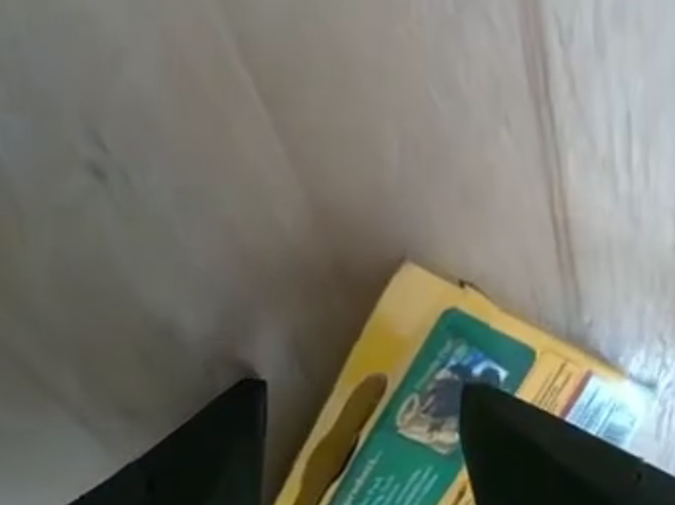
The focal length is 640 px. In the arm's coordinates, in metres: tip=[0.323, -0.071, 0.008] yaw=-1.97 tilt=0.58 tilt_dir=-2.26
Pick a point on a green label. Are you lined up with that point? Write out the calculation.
Green label: pixel (407, 462)
Going straight down, the gripper lands at: (344, 386)
Error right in the image ≈ 0.012 m
Error up in the image ≈ -0.022 m
Image right, in the arm's axes = (cos(yaw), sin(yaw)) = (cos(-1.97), sin(-1.97)) = (-0.389, -0.921)
Image up, in the arm's axes = (-sin(yaw), cos(yaw)) = (0.921, -0.389)
Move = error right * image right + error up * image up = 0.012 * (-0.389, -0.921) + (-0.022) * (0.921, -0.389) = (-0.025, -0.002) m
Goal = tip + move = (0.323, -0.071) + (-0.025, -0.002) = (0.298, -0.073) m
Distance to move = sqrt((-0.025)^2 + (-0.002)^2) = 0.025 m
Lined up (within 0.02 m)? 0.025 >= 0.02, so no
